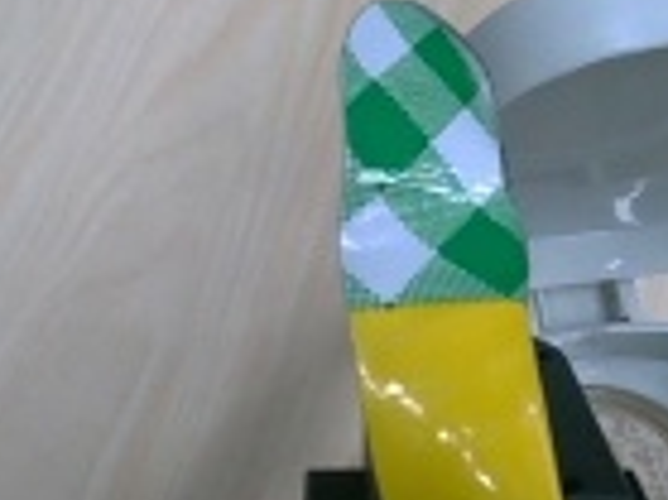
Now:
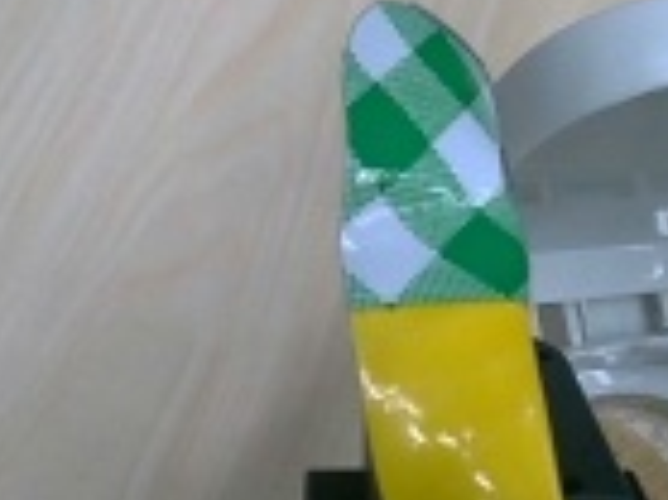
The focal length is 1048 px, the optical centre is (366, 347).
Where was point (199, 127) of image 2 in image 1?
[154, 129]
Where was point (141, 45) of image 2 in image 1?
[94, 47]
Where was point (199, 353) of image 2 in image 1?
[156, 357]
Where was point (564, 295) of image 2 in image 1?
hidden
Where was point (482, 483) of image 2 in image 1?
moved
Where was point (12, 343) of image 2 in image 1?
out of view
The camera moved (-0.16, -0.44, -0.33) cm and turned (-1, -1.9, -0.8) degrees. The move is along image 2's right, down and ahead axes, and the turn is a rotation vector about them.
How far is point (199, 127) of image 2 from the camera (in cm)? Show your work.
Match in image 1: (154, 129)
Lens distortion: small
With the camera's turn undone = (154, 129) rotated by (1, 1.9, 0.8) degrees = (192, 109)
Disparity in y = 109 - 127 = -18 px
Pixels from centre = 109 - 347 = -238 px
Depth = (focal length × move down - pixels from centre × move ahead) / disparity = (1048 × (-0.44) - (-238) × (-0.33)) / (-18) = (-461.12 - 78.54) / (-18) = -539.66 / (-18) = 30.0 cm
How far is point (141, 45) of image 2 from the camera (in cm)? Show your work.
Match in image 1: (94, 47)
Lens distortion: small
With the camera's turn undone = (94, 47) rotated by (1, 1.9, 0.8) degrees = (134, 26)
Disparity in y = 26 - 45 = -19 px
Pixels from centre = 26 - 347 = -321 px
Depth = (focal length × move down - pixels from centre × move ahead) / disparity = (1048 × (-0.44) - (-321) × (-0.33)) / (-19) = (-461.12 - 105.93) / (-19) = -567.05 / (-19) = 29.8 cm
